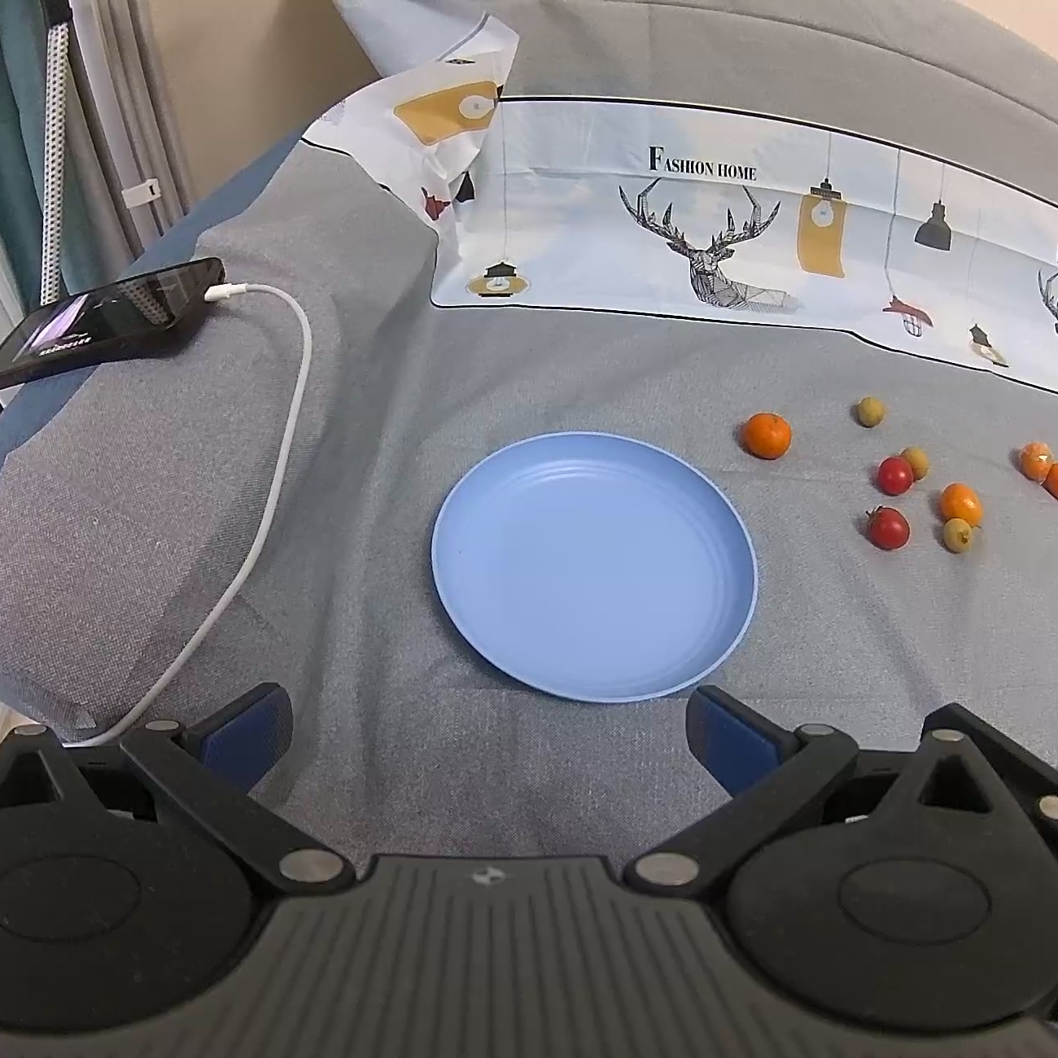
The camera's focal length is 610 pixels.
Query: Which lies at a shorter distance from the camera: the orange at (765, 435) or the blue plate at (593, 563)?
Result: the blue plate
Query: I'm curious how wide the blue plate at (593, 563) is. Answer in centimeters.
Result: 19.8 centimeters
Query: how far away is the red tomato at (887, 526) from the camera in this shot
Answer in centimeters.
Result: 37.4 centimeters
